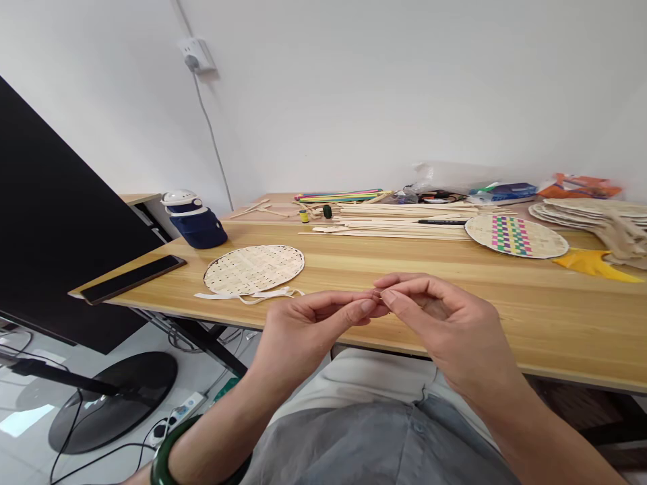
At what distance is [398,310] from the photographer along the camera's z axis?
0.158 m

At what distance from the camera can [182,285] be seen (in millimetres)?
439

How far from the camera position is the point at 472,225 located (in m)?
0.479

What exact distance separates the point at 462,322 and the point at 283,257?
0.395 m

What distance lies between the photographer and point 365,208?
2.016 ft

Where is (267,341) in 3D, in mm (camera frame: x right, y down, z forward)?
(-42, 100, 165)

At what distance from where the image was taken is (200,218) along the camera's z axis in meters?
0.526

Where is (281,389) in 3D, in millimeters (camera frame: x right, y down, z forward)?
(-28, 135, 149)

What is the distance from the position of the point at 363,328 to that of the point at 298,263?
0.224 metres

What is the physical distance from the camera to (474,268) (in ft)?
1.212

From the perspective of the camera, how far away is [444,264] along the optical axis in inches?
15.33

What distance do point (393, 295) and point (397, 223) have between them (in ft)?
1.373

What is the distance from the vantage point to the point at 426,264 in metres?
0.395

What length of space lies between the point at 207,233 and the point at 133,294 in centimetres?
21.4

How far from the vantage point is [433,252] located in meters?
0.427

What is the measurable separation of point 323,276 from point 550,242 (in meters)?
0.481

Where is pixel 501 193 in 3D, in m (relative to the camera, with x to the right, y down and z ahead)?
(0.536, -0.195, 0.603)

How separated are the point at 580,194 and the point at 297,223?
2.713 ft
